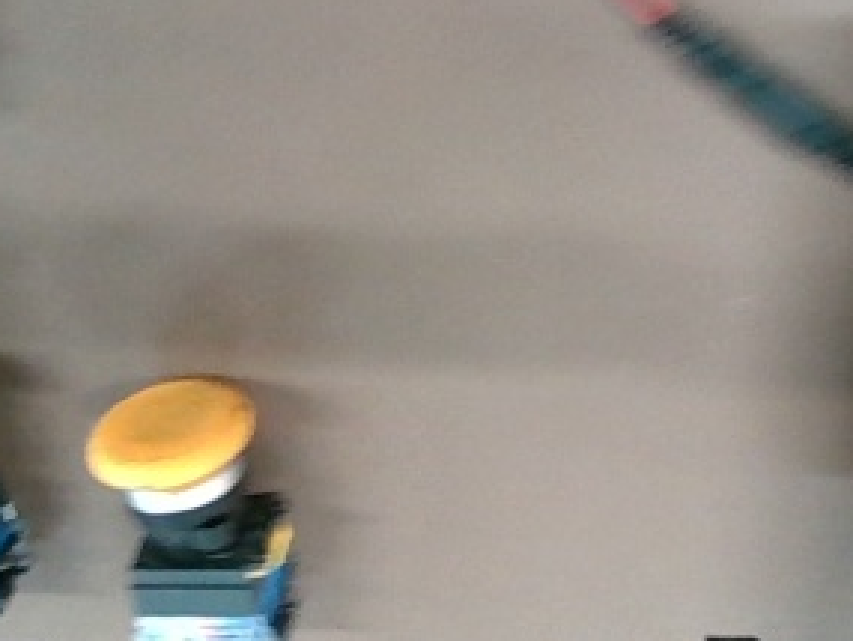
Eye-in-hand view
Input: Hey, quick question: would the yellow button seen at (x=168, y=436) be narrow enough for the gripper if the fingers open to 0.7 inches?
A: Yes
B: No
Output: B
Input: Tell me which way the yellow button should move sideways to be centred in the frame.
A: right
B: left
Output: A
